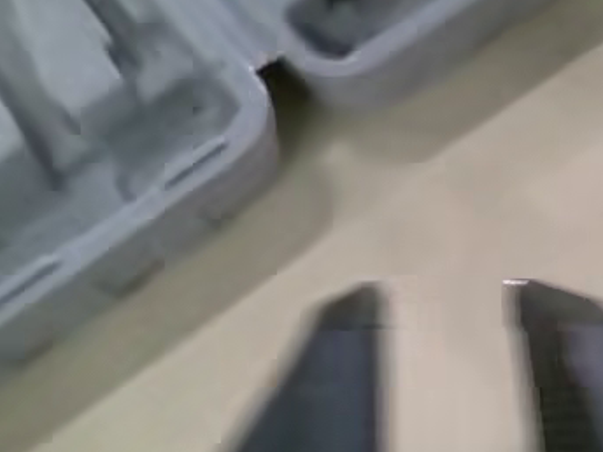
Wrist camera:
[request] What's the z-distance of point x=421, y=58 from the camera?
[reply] 0.157 metres
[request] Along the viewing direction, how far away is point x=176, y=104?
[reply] 0.170 metres
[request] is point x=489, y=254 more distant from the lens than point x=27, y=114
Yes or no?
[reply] No
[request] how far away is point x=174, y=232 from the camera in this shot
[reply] 0.150 metres
